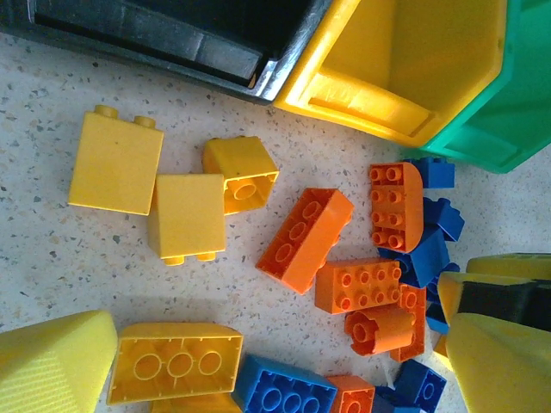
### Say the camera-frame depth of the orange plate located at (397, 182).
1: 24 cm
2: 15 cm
1

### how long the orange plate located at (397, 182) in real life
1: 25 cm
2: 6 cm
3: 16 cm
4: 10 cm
2

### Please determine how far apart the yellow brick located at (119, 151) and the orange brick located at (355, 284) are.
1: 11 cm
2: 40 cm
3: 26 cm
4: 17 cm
4

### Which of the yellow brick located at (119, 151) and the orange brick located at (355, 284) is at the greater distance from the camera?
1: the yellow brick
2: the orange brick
2

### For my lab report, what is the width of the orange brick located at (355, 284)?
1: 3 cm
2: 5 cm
1

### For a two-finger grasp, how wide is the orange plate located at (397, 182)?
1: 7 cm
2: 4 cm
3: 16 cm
2

